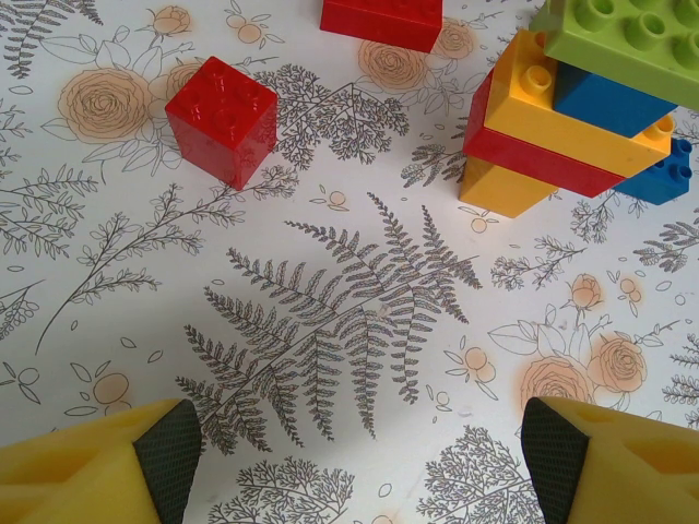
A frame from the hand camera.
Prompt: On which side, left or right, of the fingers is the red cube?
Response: Left

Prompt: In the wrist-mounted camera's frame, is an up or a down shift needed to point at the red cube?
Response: Up

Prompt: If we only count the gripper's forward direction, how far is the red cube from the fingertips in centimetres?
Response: Roughly 10.3 cm

